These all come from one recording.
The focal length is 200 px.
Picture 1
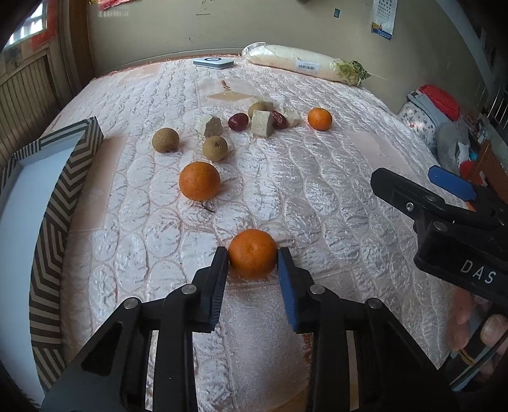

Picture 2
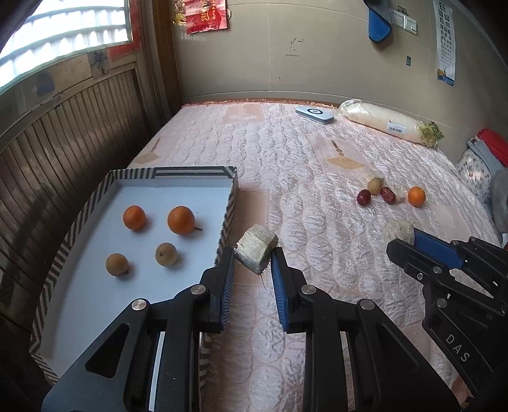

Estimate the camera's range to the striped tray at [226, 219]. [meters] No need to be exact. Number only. 0.20
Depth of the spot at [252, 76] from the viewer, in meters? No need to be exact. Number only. 0.65
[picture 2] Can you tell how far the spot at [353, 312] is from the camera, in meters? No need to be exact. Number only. 0.07
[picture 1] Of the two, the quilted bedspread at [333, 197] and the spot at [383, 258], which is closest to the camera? spot at [383, 258]
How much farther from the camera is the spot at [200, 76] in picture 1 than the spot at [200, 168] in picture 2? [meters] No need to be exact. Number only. 0.07
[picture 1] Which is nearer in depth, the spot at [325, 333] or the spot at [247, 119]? spot at [325, 333]
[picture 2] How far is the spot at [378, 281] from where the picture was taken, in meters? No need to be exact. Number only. 0.17
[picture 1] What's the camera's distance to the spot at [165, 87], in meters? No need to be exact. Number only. 0.29
